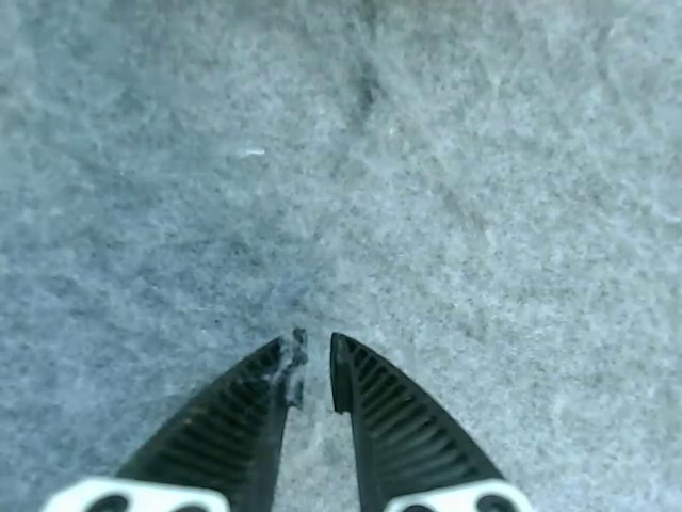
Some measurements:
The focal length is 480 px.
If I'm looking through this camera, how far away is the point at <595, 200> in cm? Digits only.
14.7
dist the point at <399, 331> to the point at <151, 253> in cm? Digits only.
6.9
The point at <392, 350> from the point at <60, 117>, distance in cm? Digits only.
10.6
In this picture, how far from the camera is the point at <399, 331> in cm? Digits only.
13.4
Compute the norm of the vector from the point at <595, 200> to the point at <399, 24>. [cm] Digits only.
7.9
